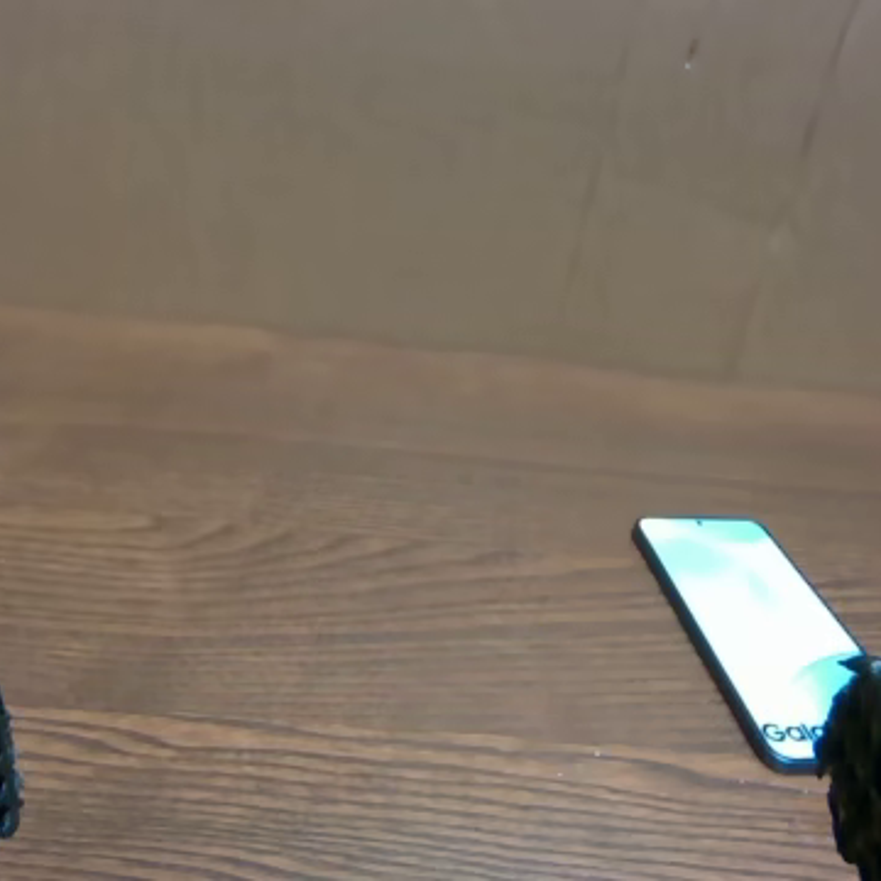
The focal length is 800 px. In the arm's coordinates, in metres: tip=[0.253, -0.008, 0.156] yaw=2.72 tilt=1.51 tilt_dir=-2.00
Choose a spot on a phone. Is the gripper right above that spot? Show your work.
Phone: pixel (774, 644)
Where the gripper would land: below the image
Gap right in the image ≈ 0.192 m
Gap up in the image ≈ 0.200 m
Image right, in the arm's axes = (cos(yaw), sin(yaw)) = (cos(2.72), sin(2.72)) = (-0.912, 0.409)
Image up, in the arm's axes = (-sin(yaw), cos(yaw)) = (-0.409, -0.912)
Move = gap right × image right + gap up × image up = 0.192 × (-0.912, 0.409) + 0.200 × (-0.409, -0.912) = (-0.257, -0.104) m
Goal = tip + move = (0.253, -0.008) + (-0.257, -0.104) = (-0.004, -0.112) m
Length of the move = √((-0.257)² + (-0.104)²) = 0.277 m
Lined up (within 0.02 m)? 0.277 ≥ 0.02, so no
